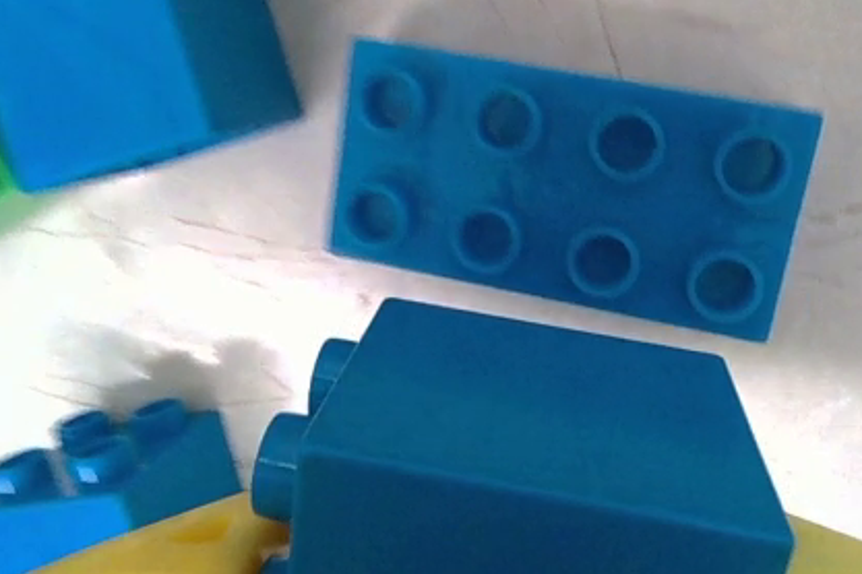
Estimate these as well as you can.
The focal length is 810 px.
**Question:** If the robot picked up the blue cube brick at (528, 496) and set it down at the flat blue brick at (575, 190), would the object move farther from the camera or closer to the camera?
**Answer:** Farther

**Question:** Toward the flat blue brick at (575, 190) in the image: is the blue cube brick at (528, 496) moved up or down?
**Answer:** Up

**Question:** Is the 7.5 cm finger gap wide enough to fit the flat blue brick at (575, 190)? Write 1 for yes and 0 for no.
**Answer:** 1

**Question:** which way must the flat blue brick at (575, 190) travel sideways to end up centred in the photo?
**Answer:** Left

